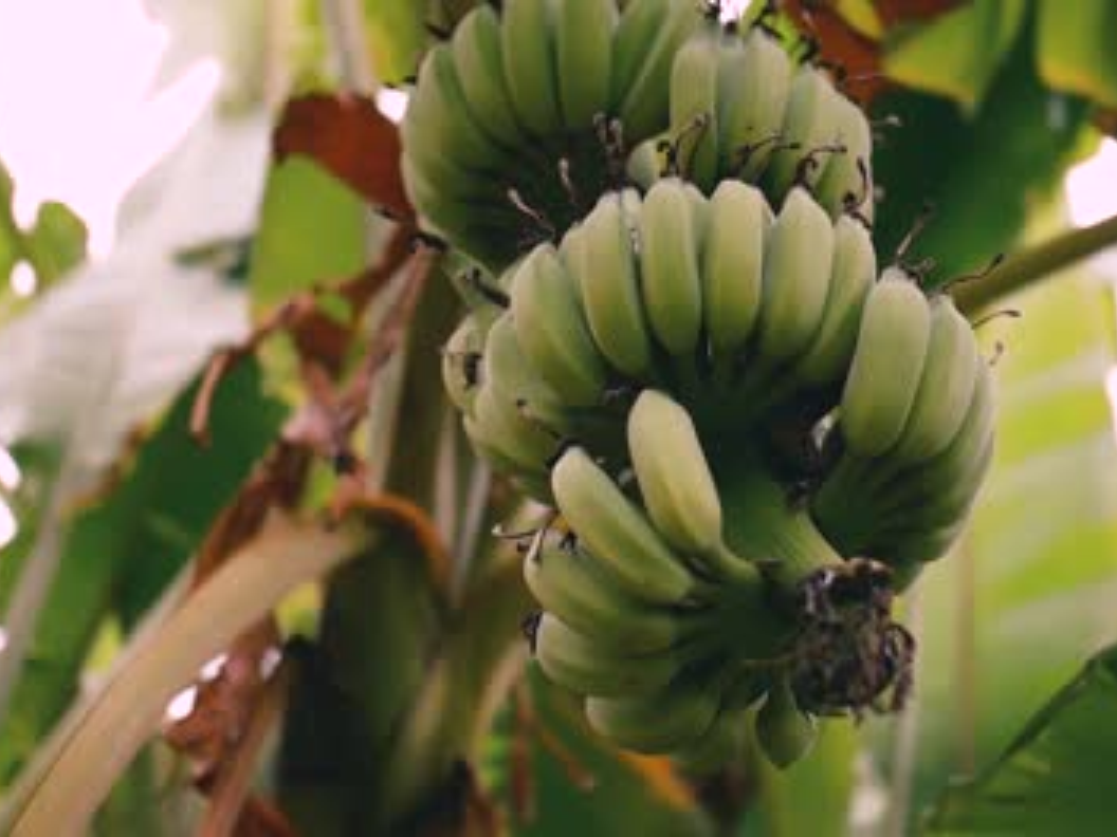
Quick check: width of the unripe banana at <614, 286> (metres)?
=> Something like 0.034 metres.
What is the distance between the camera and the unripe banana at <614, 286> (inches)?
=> It's roughly 58.5 inches from the lens.
